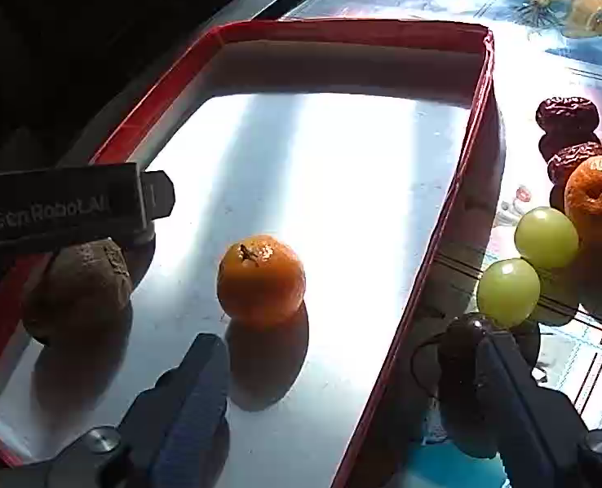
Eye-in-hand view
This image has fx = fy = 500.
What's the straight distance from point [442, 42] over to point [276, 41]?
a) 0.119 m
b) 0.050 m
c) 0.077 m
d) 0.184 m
a

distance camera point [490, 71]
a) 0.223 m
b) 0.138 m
a

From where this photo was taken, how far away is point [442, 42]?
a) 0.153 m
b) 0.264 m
b

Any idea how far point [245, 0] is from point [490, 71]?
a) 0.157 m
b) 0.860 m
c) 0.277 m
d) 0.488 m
c

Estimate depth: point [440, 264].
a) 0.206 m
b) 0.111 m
a

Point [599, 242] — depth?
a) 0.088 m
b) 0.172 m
b

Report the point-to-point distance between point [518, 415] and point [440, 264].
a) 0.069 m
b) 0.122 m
b

